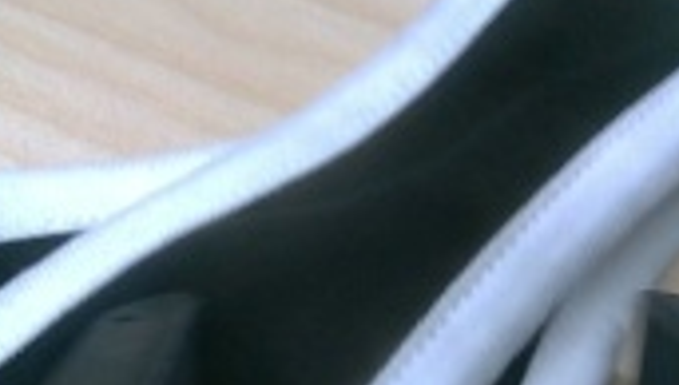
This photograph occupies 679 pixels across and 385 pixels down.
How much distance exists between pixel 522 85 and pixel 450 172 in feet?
0.056

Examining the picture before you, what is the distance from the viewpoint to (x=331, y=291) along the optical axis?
0.098 metres

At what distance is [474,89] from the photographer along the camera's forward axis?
0.115 meters

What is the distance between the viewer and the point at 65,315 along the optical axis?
9.9cm

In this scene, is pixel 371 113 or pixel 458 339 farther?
pixel 371 113

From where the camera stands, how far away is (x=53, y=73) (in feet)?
0.492

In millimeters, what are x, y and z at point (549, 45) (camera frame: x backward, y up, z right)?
(-118, 19, 28)

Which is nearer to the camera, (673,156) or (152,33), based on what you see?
(673,156)

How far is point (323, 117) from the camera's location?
0.116 metres

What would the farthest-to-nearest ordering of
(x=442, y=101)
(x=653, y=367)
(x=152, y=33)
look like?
(x=152, y=33) > (x=442, y=101) > (x=653, y=367)

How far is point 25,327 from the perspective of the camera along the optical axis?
99 millimetres

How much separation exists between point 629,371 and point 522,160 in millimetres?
28

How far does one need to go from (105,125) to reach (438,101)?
5.9 cm

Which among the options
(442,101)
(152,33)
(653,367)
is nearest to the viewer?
(653,367)

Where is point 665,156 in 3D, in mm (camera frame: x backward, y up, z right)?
(-102, 4, 38)

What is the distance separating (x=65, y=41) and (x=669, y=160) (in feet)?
0.337

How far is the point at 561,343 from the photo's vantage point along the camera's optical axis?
96 millimetres

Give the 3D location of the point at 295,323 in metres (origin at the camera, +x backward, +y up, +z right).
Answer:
(-0.097, -0.015, -0.005)

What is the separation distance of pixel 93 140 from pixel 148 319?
60 millimetres

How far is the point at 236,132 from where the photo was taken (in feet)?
0.463

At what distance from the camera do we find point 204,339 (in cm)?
9.6

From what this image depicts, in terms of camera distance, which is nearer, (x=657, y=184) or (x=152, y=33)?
(x=657, y=184)

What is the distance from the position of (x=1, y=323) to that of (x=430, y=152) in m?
0.055
